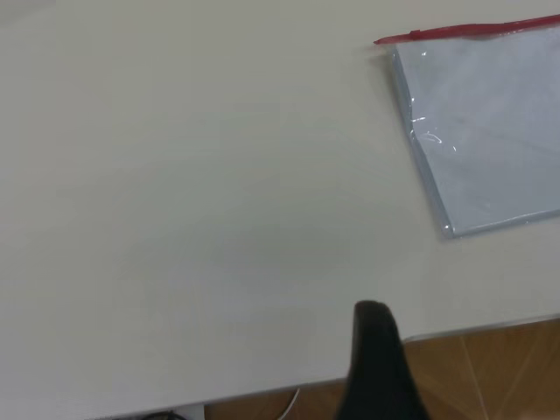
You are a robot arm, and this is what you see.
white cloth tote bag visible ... False.
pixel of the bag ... (490, 131)
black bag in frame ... False.
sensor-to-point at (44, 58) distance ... 23.7 inches.
